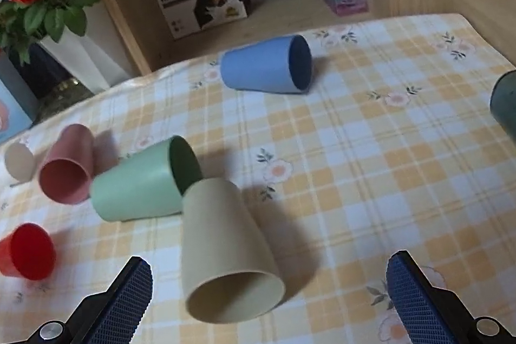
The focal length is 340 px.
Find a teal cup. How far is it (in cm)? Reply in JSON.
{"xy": [150, 182], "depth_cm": 28.6}
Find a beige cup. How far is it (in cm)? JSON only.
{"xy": [243, 260], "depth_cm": 20.7}
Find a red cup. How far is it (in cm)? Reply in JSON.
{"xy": [26, 253], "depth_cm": 29.6}
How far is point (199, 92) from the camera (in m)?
0.468
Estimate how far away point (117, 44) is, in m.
0.500
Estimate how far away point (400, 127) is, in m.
0.336
